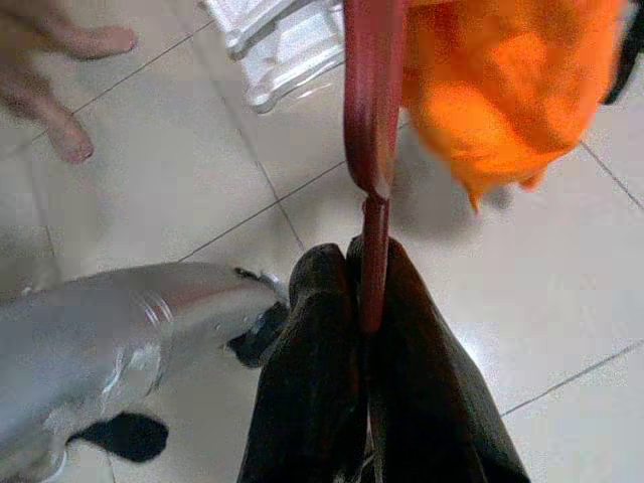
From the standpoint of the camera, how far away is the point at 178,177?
94.2 centimetres

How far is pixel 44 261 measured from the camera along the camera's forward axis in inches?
38.88

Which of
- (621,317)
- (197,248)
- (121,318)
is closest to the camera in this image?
(121,318)

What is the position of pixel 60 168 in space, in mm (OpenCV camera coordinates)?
(-670, -183, 1060)

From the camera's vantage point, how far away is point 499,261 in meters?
0.70

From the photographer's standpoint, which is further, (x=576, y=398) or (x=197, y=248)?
(x=197, y=248)

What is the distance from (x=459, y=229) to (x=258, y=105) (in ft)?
1.70

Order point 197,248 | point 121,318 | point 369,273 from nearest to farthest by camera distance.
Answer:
point 369,273, point 121,318, point 197,248

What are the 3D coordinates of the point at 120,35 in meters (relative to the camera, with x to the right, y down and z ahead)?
(-0.535, -0.550, 1.100)

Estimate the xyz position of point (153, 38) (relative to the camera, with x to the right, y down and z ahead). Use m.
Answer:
(-0.437, -0.532, 1.078)

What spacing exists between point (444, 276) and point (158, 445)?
0.63 metres

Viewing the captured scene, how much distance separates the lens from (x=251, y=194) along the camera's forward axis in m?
0.89

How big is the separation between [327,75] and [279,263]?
43.0 cm

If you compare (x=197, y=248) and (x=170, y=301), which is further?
(x=197, y=248)

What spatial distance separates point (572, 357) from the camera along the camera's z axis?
633 mm

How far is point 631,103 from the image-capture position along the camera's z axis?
69.5 cm

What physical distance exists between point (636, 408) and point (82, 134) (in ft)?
4.23

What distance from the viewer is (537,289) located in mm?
672

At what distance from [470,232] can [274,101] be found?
0.52 m

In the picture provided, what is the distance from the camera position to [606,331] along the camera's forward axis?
0.62 meters

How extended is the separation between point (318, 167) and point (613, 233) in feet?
1.77

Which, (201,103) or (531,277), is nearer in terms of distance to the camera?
(531,277)

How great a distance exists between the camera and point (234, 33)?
3.054 feet
